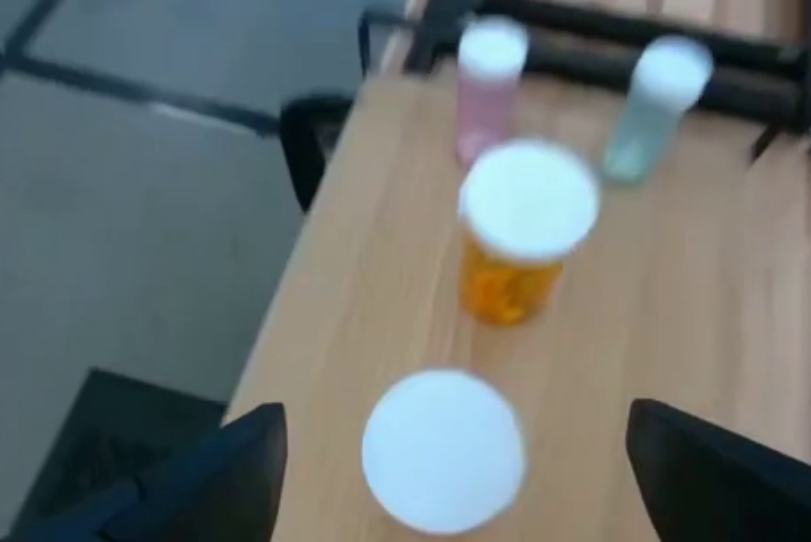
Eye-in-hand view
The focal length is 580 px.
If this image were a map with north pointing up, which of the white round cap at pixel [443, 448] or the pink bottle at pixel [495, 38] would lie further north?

the pink bottle

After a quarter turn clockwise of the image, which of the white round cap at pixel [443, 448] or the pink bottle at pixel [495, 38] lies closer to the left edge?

the white round cap

